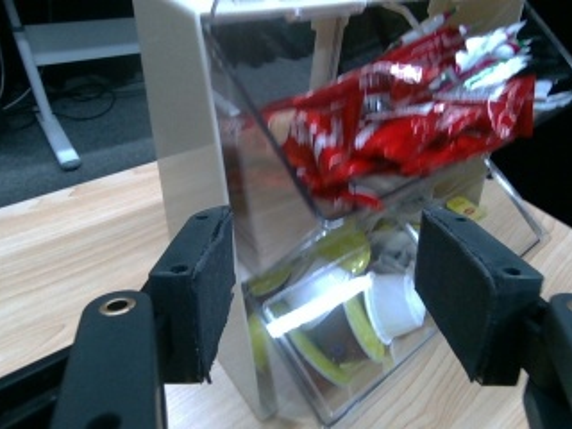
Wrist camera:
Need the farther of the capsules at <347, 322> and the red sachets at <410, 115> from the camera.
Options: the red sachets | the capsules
the capsules

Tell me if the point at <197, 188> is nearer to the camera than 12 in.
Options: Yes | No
Yes

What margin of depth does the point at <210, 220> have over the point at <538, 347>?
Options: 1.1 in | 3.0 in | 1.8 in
1.1 in

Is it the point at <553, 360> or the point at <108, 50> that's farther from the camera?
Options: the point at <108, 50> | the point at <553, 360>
the point at <108, 50>

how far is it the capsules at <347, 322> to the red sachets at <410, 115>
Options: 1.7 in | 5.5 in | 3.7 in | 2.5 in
5.5 in

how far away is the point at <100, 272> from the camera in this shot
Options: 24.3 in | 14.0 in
14.0 in

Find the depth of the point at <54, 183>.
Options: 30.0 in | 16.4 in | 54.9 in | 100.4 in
54.9 in

